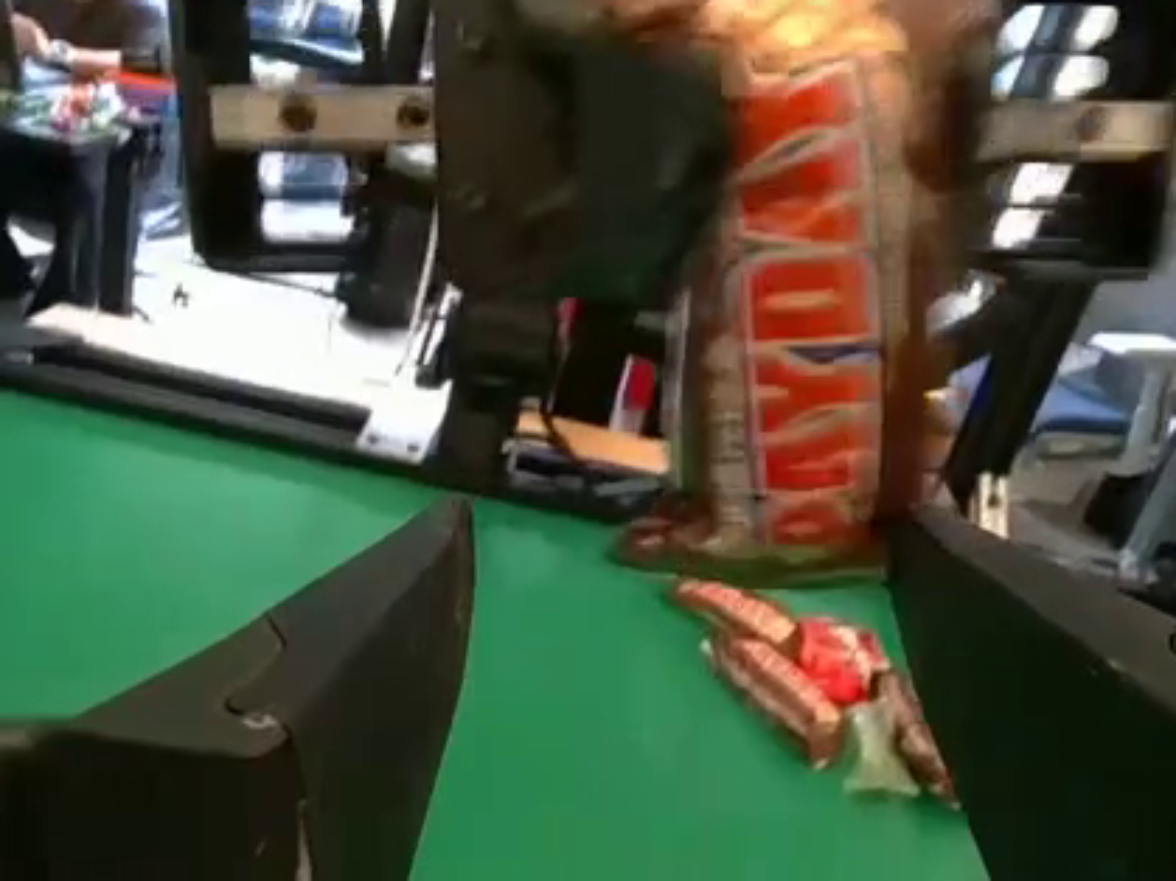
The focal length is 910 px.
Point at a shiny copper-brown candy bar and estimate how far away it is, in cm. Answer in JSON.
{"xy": [753, 669], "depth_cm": 53.3}
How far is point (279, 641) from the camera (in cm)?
7.0
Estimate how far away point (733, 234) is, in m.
0.104
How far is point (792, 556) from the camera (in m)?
0.112
